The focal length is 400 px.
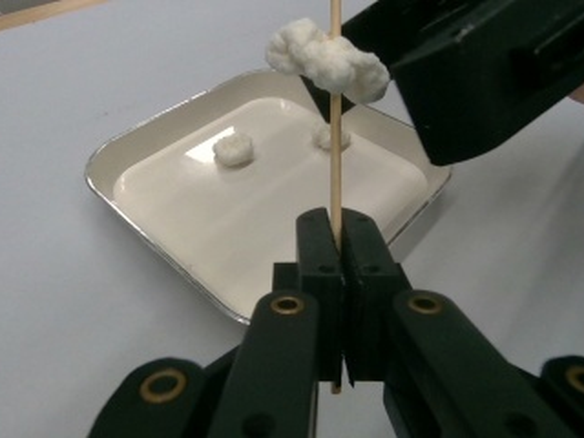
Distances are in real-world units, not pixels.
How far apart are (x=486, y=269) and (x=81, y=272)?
186 millimetres

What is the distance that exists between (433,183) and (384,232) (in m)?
0.045

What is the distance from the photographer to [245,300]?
0.553ft

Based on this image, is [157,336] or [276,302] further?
[157,336]

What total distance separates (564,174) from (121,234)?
9.80 inches

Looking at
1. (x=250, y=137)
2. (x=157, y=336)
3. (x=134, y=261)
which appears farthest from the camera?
(x=250, y=137)

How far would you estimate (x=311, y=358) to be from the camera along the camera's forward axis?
5.6cm

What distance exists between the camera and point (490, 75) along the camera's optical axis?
0.233 ft

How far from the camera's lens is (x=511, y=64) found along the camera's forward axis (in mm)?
72

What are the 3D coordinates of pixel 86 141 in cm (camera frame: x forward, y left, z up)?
(24.1, 12.6, 4.7)

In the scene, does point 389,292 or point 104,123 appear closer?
point 389,292

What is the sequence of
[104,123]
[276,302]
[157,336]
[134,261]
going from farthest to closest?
1. [104,123]
2. [134,261]
3. [157,336]
4. [276,302]

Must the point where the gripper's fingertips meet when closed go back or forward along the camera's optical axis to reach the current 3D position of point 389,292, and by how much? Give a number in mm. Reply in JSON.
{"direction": "back", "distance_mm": 41}

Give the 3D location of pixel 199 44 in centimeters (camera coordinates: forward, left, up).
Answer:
(33.1, 7.7, 14.6)

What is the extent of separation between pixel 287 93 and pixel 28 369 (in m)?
0.210

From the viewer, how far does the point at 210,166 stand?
0.736 feet

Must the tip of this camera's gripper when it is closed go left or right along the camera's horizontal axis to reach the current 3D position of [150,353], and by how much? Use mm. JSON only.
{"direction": "left", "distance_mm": 64}

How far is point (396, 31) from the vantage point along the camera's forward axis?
0.132m

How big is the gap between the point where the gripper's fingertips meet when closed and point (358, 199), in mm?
102

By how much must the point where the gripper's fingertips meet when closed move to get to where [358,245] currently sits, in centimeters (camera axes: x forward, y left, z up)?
(-3.0, -0.5, 0.2)

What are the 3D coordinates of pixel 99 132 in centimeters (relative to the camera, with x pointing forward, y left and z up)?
(24.6, 12.0, 5.4)

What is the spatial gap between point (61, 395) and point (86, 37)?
30.6 cm

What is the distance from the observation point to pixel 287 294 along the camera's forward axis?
71mm

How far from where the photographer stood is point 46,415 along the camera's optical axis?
138 millimetres

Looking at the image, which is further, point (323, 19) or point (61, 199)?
point (323, 19)

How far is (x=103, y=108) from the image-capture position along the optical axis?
0.265 meters

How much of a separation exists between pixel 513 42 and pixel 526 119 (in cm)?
1.5
